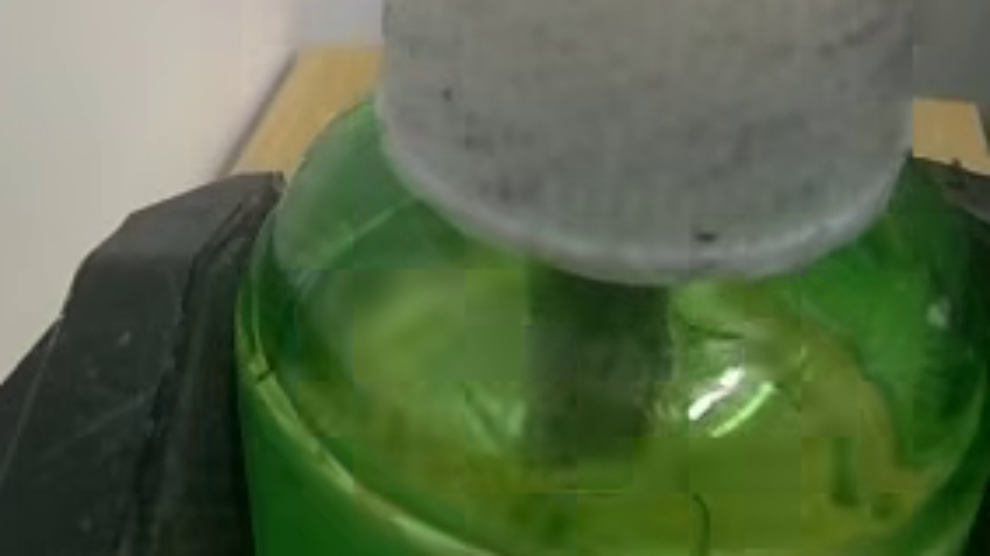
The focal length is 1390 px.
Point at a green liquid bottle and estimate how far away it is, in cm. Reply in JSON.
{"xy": [610, 554], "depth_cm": 6.5}
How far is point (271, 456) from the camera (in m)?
0.071
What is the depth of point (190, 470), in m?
0.066
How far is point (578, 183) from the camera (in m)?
0.060
